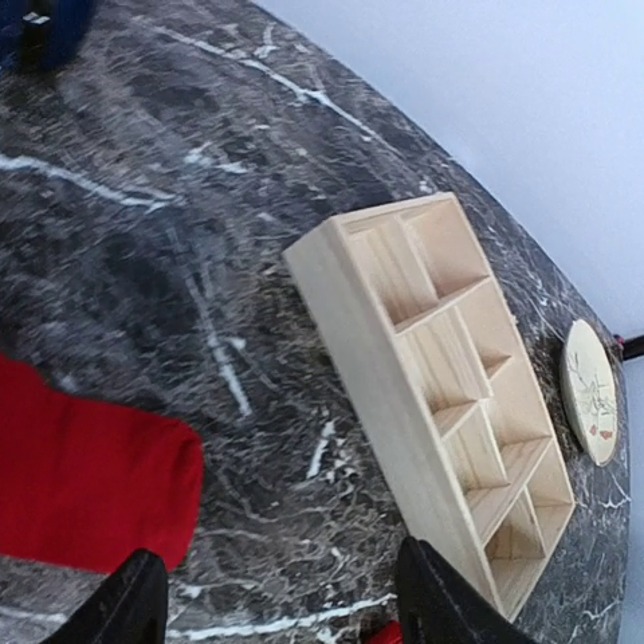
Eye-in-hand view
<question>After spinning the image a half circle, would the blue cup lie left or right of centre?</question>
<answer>Right.</answer>
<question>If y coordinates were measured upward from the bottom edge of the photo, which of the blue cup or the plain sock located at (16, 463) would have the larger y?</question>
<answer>The blue cup.</answer>
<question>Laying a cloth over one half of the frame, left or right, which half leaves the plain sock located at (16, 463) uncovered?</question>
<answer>Right.</answer>
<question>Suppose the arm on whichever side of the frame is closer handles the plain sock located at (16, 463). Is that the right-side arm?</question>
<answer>No.</answer>
